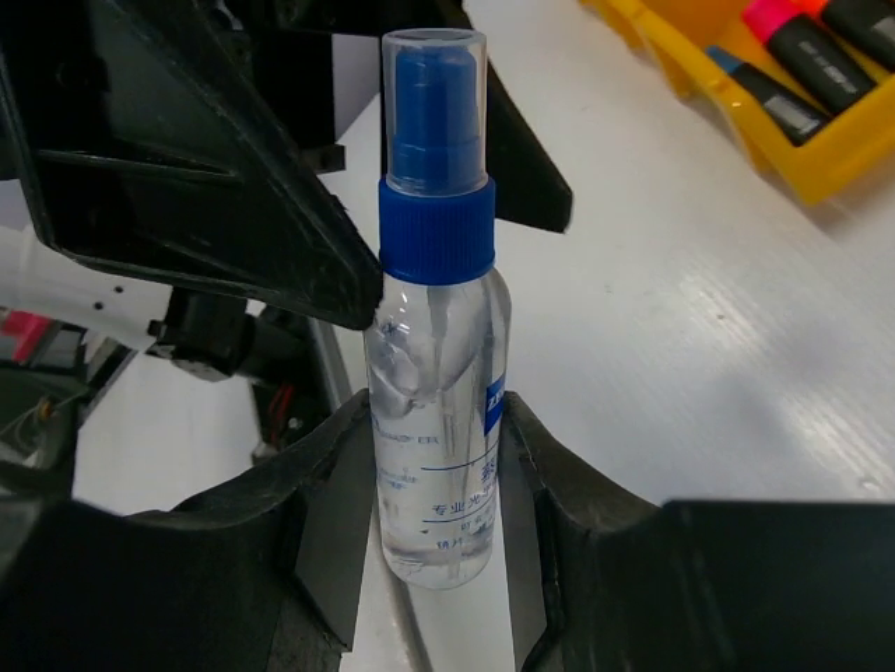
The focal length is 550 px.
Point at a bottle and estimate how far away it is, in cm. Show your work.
Location: (437, 336)
Opposite edges: (381, 305), (509, 313)
Apparent span = √((509 − 381)² + (313 − 305)²) = 128 px
Physical span ≈ 2.7 cm
Distance = focal length × physical span / apparent span = 550 × 2.7 / 128 = 11.6 cm
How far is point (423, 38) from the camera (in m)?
0.088
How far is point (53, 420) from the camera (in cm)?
236.8
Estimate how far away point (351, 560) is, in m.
0.108
